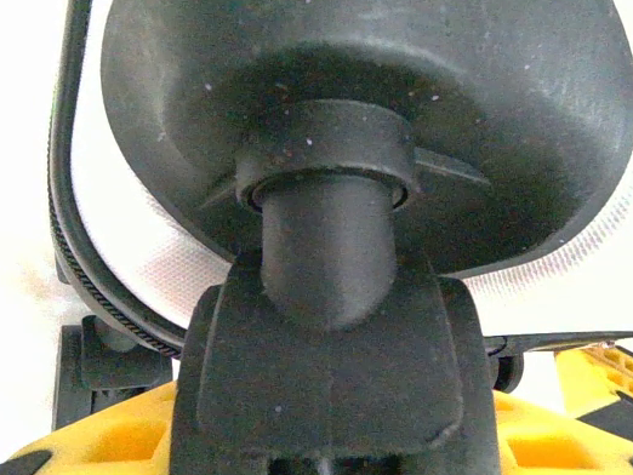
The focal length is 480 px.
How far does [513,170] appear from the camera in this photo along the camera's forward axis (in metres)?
0.066

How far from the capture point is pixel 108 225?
0.097m

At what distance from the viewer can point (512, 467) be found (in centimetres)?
6.0

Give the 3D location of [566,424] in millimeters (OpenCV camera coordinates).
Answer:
(39, 29, 73)

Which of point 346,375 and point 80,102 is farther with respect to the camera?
point 80,102

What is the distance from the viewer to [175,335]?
11.2 cm

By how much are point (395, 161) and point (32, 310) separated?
0.759 ft

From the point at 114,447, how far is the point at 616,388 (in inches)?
11.01

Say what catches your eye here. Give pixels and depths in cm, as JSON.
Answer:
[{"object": "black caster wheel", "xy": [343, 106], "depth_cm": 5.5}]

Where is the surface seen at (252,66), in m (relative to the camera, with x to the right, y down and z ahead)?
(-0.007, -0.019, 0.052)

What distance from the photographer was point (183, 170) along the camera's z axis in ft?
0.236

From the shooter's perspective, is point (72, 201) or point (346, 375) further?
point (72, 201)

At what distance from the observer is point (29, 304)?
23.1 centimetres

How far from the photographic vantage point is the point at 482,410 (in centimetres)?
6.0

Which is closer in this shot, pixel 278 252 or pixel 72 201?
pixel 278 252

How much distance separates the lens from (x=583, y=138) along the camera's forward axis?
0.063m
